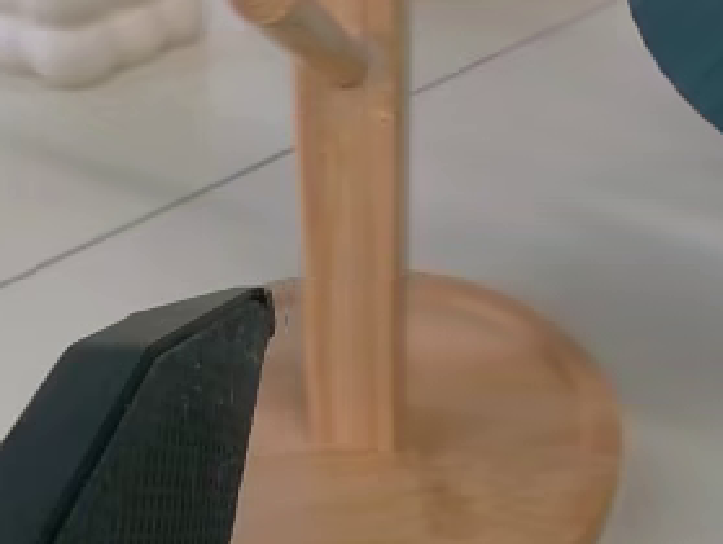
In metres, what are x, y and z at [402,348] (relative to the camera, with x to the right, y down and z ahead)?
(0.010, 0.017, 0.229)

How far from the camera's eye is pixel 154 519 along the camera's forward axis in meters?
0.077

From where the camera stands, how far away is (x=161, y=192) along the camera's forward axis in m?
0.371

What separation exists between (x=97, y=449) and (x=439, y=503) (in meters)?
0.167

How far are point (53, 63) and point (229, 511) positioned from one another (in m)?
0.374

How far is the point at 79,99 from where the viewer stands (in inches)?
17.20

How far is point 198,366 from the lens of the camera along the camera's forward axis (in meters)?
0.087

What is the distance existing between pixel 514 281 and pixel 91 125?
0.631 ft

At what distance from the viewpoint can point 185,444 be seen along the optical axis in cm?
8.4

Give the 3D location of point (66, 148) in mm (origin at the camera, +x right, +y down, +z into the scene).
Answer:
(-107, -46, 399)

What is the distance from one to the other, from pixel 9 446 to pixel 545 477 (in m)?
0.177

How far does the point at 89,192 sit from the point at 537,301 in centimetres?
16.5

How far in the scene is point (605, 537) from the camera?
0.760ft

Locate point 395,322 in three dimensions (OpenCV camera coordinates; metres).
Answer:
(0.008, 0.011, 0.223)

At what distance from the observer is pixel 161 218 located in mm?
355

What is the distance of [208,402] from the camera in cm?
8.9

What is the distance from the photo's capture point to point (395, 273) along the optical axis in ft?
0.705
